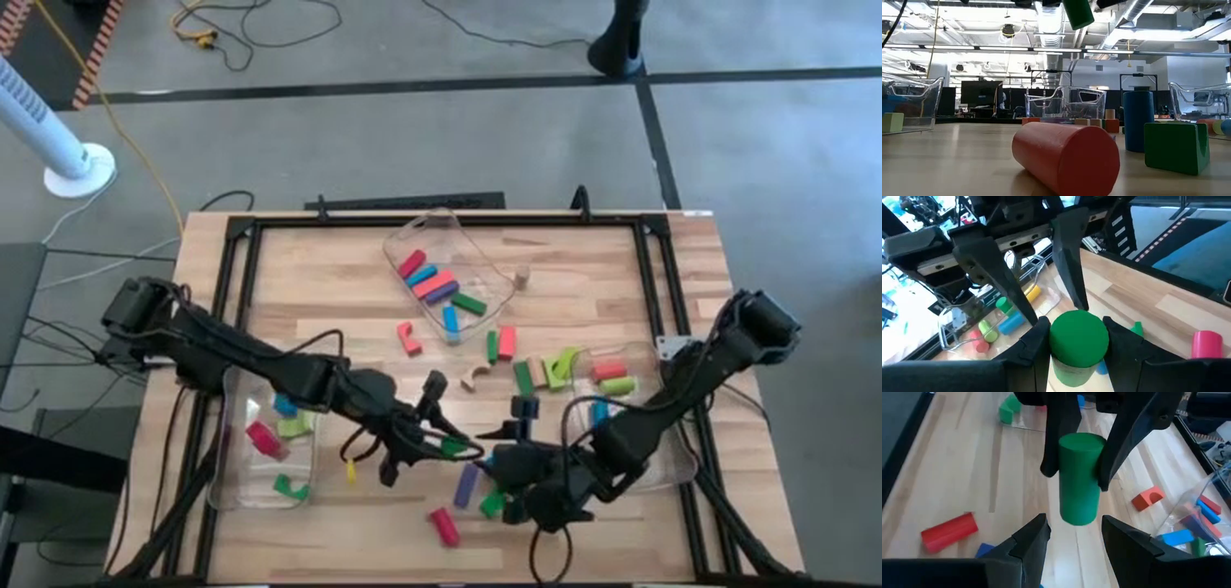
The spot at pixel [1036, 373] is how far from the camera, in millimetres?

roughly 63 mm

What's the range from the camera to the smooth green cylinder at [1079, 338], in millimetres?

roughly 84 mm

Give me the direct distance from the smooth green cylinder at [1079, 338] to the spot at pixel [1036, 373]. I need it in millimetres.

roughly 29 mm

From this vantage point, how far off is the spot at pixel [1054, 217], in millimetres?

roughly 154 mm

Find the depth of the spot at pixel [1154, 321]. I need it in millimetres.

roughly 281 mm

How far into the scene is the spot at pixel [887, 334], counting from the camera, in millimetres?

roughly 2729 mm

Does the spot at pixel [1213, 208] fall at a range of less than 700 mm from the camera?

no

